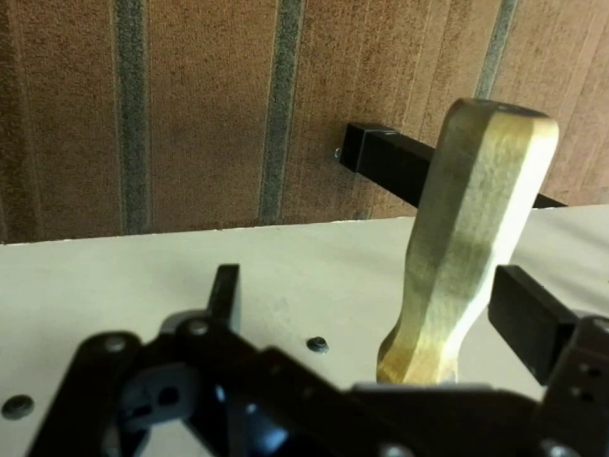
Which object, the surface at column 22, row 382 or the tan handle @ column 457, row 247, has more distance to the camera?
That would be the surface at column 22, row 382.

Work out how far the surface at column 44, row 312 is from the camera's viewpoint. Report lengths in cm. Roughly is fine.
Roughly 28 centimetres.

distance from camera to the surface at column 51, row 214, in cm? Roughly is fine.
88 centimetres, roughly.

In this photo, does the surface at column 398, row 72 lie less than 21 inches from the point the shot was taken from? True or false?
false

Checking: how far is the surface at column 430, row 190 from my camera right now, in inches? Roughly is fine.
It's 7 inches away.

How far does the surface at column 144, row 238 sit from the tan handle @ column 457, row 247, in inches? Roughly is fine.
Straight line: 12 inches.

